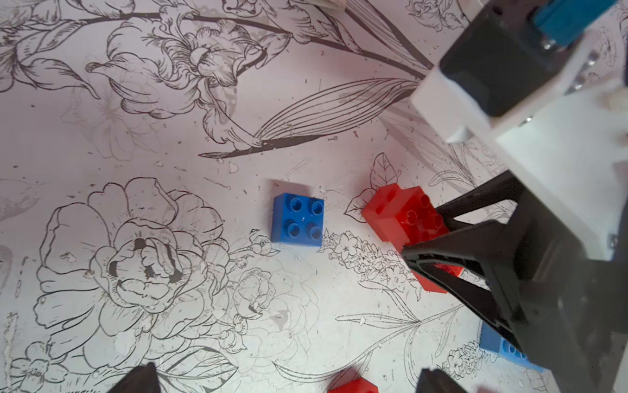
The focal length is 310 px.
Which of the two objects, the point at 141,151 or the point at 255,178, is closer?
the point at 141,151

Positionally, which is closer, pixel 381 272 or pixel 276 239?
pixel 276 239

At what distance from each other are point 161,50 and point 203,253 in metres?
0.13

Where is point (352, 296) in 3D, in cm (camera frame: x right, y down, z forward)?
(2.9, 7.4, 24.4)

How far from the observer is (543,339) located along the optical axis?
13.3cm

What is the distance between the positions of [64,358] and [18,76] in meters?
0.15

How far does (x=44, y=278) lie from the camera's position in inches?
6.19

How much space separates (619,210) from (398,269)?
0.517 feet

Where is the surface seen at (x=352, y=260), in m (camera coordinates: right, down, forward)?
(0.029, 0.048, 0.249)

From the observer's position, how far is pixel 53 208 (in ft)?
0.54

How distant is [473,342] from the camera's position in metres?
0.30

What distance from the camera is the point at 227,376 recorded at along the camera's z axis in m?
0.19

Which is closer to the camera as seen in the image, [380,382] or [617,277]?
[617,277]

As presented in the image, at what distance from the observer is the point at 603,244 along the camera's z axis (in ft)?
0.40

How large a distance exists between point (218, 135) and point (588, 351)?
8.52 inches

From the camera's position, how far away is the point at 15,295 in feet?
0.49

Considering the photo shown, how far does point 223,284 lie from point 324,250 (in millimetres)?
80

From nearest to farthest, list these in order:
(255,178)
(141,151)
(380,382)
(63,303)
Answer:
(63,303), (141,151), (255,178), (380,382)

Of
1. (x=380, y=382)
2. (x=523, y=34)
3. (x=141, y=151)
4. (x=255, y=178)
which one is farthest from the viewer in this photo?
(x=380, y=382)

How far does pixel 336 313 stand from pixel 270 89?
0.547ft

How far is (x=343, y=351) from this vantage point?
0.23m

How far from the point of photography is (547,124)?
12.0 centimetres

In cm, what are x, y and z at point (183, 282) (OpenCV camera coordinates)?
(-8.3, 5.1, 18.9)
